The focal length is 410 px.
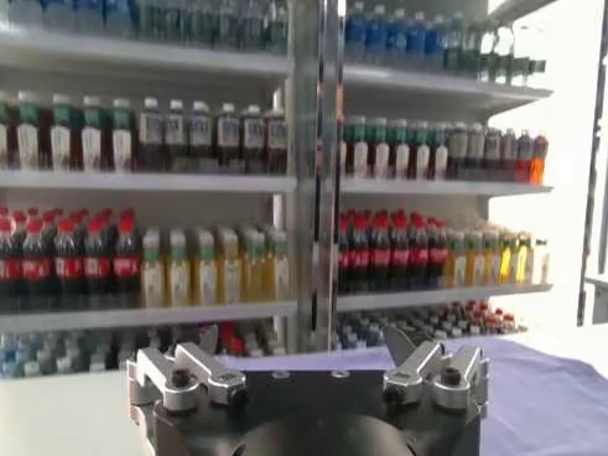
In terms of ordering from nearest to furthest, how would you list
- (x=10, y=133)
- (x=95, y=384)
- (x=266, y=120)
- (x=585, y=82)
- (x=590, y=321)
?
(x=95, y=384) < (x=10, y=133) < (x=266, y=120) < (x=590, y=321) < (x=585, y=82)

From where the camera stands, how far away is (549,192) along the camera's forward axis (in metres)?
1.534

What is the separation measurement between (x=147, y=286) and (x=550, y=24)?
1810 mm

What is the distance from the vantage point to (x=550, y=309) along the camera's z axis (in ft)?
5.452

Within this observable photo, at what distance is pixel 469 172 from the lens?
1431 mm

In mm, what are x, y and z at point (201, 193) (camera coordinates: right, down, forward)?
(-357, -117, 1394)

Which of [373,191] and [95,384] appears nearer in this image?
[95,384]

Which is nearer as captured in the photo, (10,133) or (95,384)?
(95,384)

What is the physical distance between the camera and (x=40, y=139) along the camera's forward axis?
987mm

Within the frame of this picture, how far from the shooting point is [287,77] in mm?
1206

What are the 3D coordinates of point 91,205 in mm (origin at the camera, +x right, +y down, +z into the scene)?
(-692, -74, 1280)

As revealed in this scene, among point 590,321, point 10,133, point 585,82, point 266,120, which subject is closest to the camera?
point 10,133

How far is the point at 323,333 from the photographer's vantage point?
112.4cm

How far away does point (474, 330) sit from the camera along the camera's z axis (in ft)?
4.677

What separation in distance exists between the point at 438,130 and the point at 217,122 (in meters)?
0.727

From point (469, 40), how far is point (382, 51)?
341 millimetres

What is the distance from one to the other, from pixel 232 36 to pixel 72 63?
46.2 cm

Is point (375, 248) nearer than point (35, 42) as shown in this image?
No

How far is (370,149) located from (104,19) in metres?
0.838

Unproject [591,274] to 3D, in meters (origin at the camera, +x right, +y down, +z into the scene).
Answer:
(0.951, 0.155, 1.408)

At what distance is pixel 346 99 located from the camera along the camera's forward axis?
1.469 m

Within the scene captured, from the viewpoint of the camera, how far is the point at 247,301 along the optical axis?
1.165 metres

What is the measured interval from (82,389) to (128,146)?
0.710m
